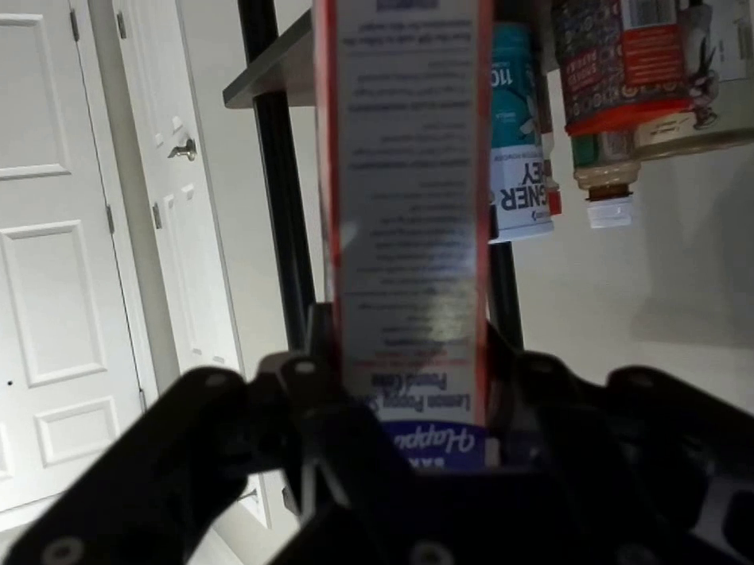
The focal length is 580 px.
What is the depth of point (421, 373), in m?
0.14
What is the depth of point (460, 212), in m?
0.13
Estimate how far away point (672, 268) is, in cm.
57.8
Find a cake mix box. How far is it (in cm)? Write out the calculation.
Location: (411, 199)
Edges: (324, 233), (488, 233)
Size in pixels = 488 − 324 = 164 px
Physical size ≈ 3.8 cm
Distance = focal length × physical size ÷ size in pixels = 580 × 3.8 ÷ 164 = 13.4 cm
